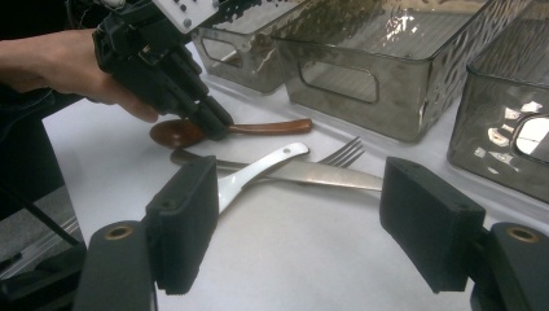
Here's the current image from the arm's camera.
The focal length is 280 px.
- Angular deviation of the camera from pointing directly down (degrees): 47
